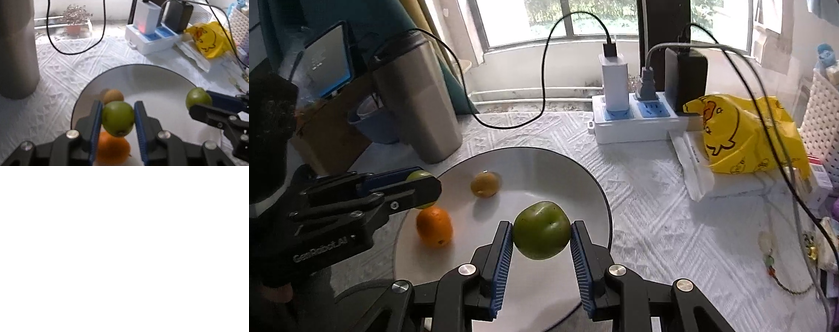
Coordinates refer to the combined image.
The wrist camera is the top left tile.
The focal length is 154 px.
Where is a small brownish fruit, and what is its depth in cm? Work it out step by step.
Position in the image: (114, 96)
Opposite edges: (102, 98), (122, 93)
Span in pixels = √((122 − 102)² + (98 − 93)²) = 21 px
Actual span ≈ 2.4 cm
Distance = focal length × actual span / span in pixels = 154 × 2.4 / 21 = 17.6 cm
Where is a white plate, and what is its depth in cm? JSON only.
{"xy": [168, 86], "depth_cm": 20.9}
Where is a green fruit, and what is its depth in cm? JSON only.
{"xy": [118, 119], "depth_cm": 10.4}
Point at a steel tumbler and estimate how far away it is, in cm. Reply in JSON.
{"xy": [0, 26], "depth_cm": 10.3}
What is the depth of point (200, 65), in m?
0.26
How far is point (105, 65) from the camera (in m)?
0.24
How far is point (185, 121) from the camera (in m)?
0.18
